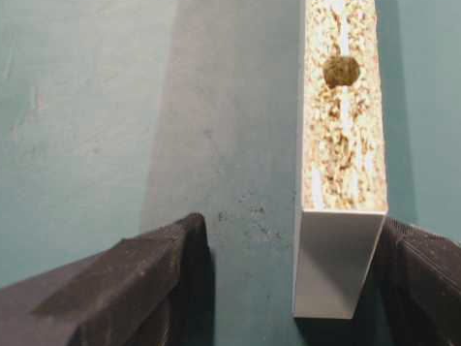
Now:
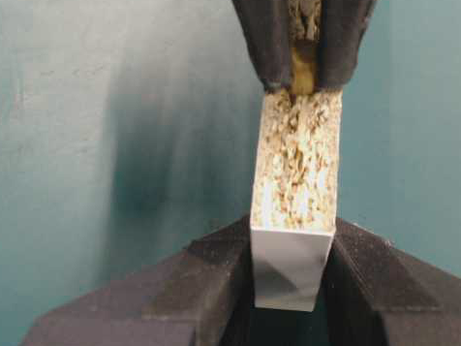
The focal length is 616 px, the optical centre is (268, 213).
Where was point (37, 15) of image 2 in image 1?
[52, 32]
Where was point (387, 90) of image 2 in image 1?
[389, 92]
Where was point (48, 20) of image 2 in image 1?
[63, 36]
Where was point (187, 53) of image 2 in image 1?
[195, 63]
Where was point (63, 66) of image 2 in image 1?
[76, 76]
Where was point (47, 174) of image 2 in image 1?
[59, 173]
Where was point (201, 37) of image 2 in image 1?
[209, 48]
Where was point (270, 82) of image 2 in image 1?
moved
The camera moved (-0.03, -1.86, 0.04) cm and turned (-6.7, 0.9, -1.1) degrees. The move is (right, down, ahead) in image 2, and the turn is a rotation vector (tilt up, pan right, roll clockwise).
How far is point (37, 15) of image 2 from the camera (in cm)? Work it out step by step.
Match in image 1: (52, 32)
Lens distortion: small
Corrected for the turn = (52, 32) rotated by (6.7, -0.9, 1.1) degrees = (36, -55)
Disparity in y = -55 - 15 = -70 px
Pixels from centre = -55 - 213 = -268 px
Depth = (focal length * move down - pixels from centre * move ahead) / disparity = (616 * (-1.86) - (-268) * 0.04) / (-70) = (-1145.76 - (-10.72)) / (-70) = -1135.04 / (-70) = 16.2 cm
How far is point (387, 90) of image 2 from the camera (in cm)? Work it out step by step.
Match in image 1: (389, 92)
Lens distortion: small
Corrected for the turn = (389, 92) rotated by (6.7, -0.9, 1.1) degrees = (386, 18)
Disparity in y = 18 - 90 = -72 px
Pixels from centre = 18 - 213 = -195 px
Depth = (focal length * move down - pixels from centre * move ahead) / disparity = (616 * (-1.86) - (-195) * 0.04) / (-72) = (-1145.76 - (-7.8)) / (-72) = -1137.96 / (-72) = 15.8 cm
